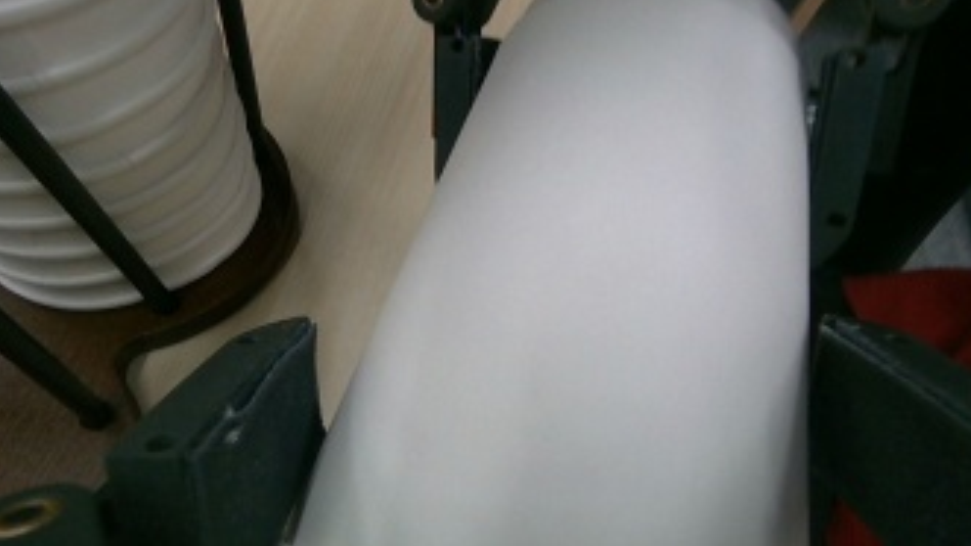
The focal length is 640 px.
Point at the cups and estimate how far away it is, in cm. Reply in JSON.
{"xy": [599, 324], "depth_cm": 7.0}
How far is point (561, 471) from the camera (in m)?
0.064
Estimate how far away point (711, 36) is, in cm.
10.4
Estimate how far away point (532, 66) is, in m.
0.095
